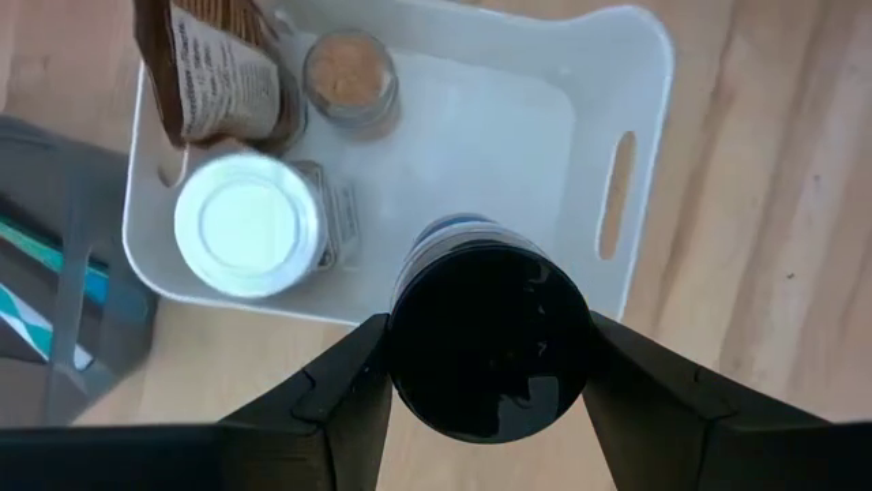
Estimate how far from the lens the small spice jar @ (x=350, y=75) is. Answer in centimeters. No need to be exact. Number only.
18
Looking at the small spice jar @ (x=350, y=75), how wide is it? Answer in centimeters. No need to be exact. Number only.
4
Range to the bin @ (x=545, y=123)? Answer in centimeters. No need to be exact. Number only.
25
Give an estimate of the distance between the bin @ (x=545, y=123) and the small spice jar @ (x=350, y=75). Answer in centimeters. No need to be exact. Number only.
12
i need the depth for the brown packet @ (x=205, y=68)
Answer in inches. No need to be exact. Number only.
6
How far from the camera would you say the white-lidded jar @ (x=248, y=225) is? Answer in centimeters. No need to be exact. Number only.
13
